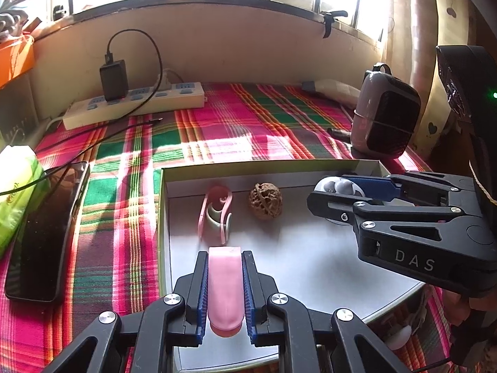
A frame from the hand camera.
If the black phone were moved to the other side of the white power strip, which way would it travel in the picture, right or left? right
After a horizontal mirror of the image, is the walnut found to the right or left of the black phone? left
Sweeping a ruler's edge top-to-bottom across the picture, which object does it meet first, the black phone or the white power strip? the white power strip
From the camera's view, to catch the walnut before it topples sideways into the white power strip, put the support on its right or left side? left
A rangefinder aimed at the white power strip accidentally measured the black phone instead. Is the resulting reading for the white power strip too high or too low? too low
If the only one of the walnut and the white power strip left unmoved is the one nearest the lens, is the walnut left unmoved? yes
